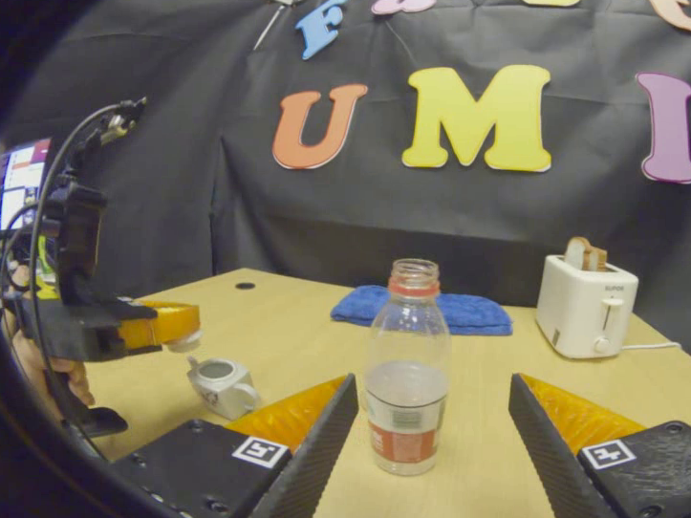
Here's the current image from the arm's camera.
- Distance of pixel <231, 335> from the lens in centimeters?
- 53.6 cm
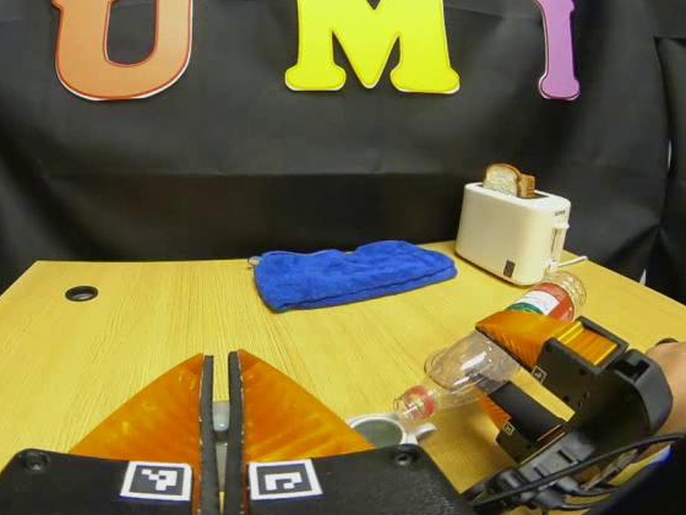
- Distance of pixel <143, 33> from the lens in centimeters?
- 51.8 cm
